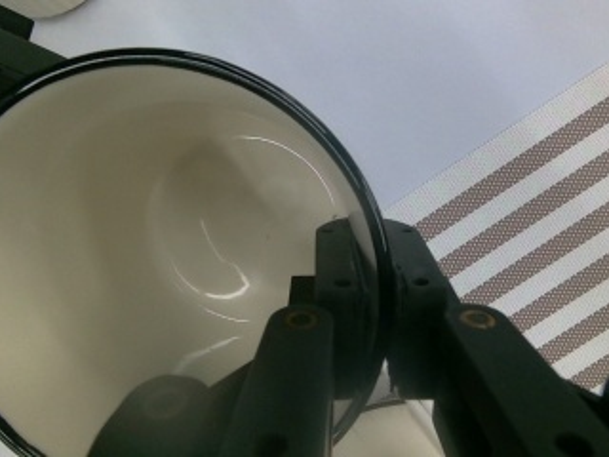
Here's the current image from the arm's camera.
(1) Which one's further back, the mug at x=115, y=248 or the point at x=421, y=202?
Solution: The point at x=421, y=202
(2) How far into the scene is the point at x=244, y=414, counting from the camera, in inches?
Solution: 2.0 in
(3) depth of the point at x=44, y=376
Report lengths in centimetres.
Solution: 8.1 cm
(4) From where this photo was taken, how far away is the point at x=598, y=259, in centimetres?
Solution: 20.5 cm
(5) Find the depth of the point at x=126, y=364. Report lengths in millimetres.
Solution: 102 mm
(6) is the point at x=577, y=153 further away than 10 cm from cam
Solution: Yes
